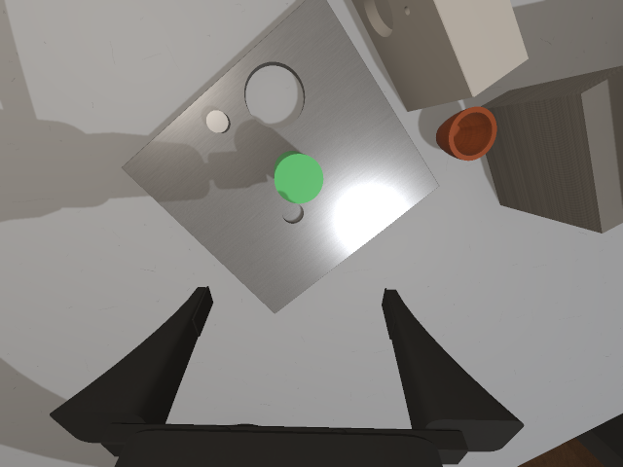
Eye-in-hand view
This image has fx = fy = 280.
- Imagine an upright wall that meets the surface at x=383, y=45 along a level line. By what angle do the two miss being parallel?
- 0 degrees
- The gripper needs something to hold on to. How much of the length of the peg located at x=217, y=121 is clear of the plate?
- 0.013 metres
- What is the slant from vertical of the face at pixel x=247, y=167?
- 90 degrees
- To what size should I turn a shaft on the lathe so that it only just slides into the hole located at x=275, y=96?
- 0.051 metres
